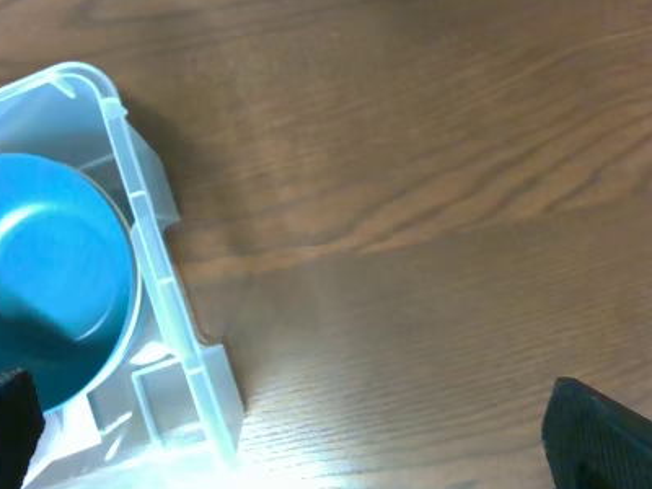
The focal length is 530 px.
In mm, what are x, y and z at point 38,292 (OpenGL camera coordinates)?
(-216, -36, -380)

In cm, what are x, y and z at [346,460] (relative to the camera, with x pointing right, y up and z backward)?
(1.4, -16.3, -40.8)

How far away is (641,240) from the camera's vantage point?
0.411 m

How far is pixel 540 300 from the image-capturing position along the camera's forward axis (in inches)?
16.15

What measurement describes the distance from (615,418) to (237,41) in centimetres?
40.9

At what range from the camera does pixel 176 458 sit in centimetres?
40.8

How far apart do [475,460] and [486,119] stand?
25.7 cm

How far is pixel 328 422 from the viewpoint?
409mm

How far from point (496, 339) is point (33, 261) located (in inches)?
13.86

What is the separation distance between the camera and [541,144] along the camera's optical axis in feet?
1.360

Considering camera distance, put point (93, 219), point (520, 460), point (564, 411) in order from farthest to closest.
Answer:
point (520, 460) → point (93, 219) → point (564, 411)

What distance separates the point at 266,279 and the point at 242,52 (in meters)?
0.185

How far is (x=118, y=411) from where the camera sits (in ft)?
1.341

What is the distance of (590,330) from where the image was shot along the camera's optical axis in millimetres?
409

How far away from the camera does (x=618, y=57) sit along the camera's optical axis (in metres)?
0.416

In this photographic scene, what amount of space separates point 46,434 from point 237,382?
0.523 ft

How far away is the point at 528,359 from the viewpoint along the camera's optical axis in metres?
0.409

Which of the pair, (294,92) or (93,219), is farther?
(294,92)

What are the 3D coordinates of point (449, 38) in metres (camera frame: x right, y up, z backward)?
(0.096, 0.163, -0.419)

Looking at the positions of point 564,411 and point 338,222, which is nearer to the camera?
point 564,411

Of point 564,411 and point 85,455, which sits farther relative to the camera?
point 85,455

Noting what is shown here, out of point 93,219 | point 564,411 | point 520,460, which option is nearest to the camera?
point 564,411

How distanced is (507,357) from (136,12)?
1.331ft
